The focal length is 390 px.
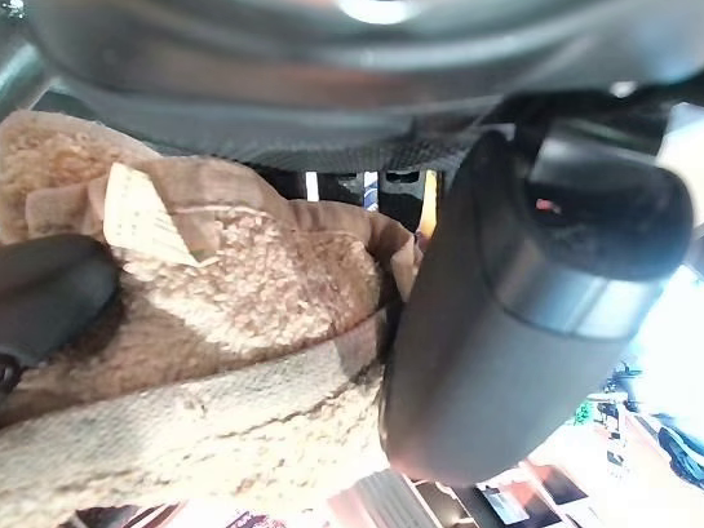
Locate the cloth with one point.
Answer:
(185,337)

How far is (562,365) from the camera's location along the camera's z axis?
64mm

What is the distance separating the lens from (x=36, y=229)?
3.67 inches

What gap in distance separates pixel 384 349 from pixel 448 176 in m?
0.04

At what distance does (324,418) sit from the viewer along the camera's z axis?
0.09m

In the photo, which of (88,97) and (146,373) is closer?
(88,97)

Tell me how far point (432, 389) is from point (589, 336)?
31 mm

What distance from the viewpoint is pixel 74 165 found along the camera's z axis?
0.10 metres

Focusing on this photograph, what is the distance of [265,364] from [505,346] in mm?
52

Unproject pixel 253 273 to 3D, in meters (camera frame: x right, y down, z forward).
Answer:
(-0.023, 0.002, 0.091)

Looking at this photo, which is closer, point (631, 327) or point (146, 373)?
point (631, 327)

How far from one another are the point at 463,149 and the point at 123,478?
10.2cm

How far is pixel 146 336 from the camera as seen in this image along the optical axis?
9.2 cm

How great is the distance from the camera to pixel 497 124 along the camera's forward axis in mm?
60

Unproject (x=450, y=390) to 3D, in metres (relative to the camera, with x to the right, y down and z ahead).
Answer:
(0.019, 0.024, 0.074)

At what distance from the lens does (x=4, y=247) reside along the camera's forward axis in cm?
8.2

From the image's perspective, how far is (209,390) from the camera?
8.8 cm
